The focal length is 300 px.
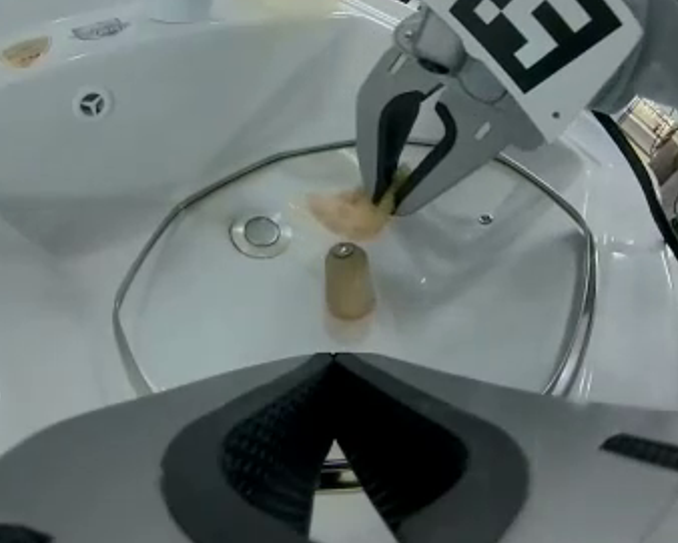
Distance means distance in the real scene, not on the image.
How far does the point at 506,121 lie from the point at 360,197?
11.8 centimetres

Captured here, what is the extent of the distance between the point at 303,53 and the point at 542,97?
0.24m

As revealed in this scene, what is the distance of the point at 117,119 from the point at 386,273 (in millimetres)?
257

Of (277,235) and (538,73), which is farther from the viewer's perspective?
(277,235)

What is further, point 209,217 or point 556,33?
point 209,217

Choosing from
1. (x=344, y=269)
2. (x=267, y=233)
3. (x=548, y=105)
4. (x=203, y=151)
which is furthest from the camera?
(x=267, y=233)

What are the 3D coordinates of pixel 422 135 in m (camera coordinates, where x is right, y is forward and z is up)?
(0.092, 0.298, 0.145)

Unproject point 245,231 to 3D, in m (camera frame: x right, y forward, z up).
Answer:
(-0.090, 0.282, 0.037)

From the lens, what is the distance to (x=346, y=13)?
256mm

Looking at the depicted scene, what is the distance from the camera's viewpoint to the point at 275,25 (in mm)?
207

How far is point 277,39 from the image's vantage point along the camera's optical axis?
0.717 feet

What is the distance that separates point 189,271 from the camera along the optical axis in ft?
0.79

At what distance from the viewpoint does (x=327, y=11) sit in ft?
0.79

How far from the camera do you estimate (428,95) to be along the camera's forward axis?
0.516 ft

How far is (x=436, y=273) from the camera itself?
0.898 feet

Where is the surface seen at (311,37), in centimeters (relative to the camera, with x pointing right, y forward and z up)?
(-2.6, 24.3, 23.3)

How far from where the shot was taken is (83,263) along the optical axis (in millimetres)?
194

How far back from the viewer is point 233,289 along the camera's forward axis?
0.812 ft

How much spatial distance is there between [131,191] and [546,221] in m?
0.36

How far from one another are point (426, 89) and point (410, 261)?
164 millimetres

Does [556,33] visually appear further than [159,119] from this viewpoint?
No

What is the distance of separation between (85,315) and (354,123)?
12.57 inches

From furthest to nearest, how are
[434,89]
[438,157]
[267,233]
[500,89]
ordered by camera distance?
[267,233], [438,157], [434,89], [500,89]
